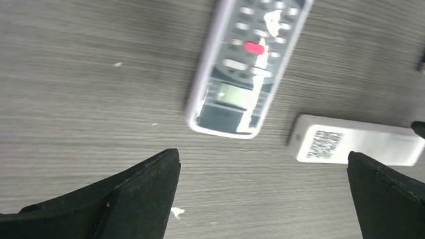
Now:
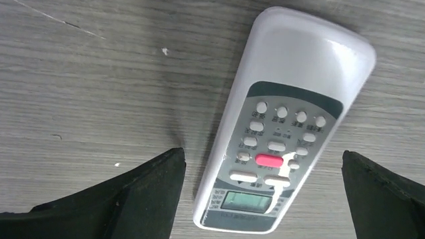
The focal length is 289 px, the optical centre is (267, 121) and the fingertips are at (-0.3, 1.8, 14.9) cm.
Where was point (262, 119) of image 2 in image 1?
[251, 5]
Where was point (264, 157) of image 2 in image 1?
[251, 44]
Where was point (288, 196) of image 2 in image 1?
[268, 90]
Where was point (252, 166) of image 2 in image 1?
[241, 54]
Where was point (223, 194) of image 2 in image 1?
[217, 85]
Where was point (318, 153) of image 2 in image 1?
[290, 44]
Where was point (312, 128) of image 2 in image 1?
[286, 18]
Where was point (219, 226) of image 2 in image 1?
[211, 126]
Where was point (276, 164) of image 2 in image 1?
[261, 52]
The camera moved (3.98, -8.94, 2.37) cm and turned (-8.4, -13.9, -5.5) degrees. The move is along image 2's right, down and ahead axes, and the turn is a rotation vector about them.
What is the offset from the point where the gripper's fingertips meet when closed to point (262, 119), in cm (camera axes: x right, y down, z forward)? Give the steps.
Same point in image 1: (251, 5)
Lens distortion: small
Without the rotation = (251, 5) rotated by (8.4, 13.9, 5.5) degrees = (338, -49)
Shift in y = -49 - 119 = -168 px
Pixels from centre = -49 - 121 = -170 px
Depth = (focal length * move down - pixels from centre * move ahead) / shift = (289 * (-8.94) - (-170) * 2.37) / (-168) = (-2583.66 - (-402.9)) / (-168) = -2180.76 / (-168) = 13.0 cm
Right of the camera = (x - centre x) * depth / focal length = (262 - 267) * 13.0 / 289 = -0.2 cm
Down from the camera = (y - centre y) * depth / focal length = (119 - 121) * 13.0 / 289 = -0.1 cm
From the fingertips = (right, down, depth) - fingertips = (-0.2, -0.1, 13.0) - (-0.3, 1.8, 14.9) = (0.1, -1.9, -1.9) cm
If I closed now, would that point be between the fingertips? no
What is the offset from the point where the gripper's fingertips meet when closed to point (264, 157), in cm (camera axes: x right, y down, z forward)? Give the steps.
Same point in image 1: (251, 44)
Lens distortion: small
Without the rotation = (251, 44) rotated by (8.4, 13.9, 5.5) degrees = (333, -4)
Shift in y = -4 - 157 = -161 px
Pixels from centre = -4 - 121 = -125 px
Depth = (focal length * move down - pixels from centre * move ahead) / shift = (289 * (-8.94) - (-125) * 2.37) / (-161) = (-2583.66 - (-296.25)) / (-161) = -2287.41 / (-161) = 14.2 cm
Right of the camera = (x - centre x) * depth / focal length = (264 - 267) * 14.2 / 289 = -0.1 cm
Down from the camera = (y - centre y) * depth / focal length = (157 - 121) * 14.2 / 289 = 1.8 cm
From the fingertips = (right, down, depth) - fingertips = (-0.1, 1.8, 14.2) - (-0.3, 1.8, 14.9) = (0.2, 0.0, -0.7) cm
If I closed now, would that point be between the fingertips? yes
